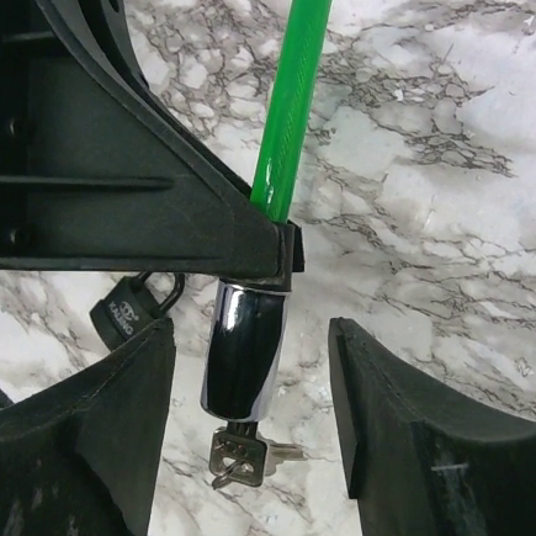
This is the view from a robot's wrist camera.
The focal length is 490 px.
From the wrist camera view, how far is the chrome cylinder at (248, 324) from the fingertips?
=> 14 mm
Am I, at my fingertips, closer than 100 mm to the padlock at (129, 307)?
A. Yes
B. No
=> B. No
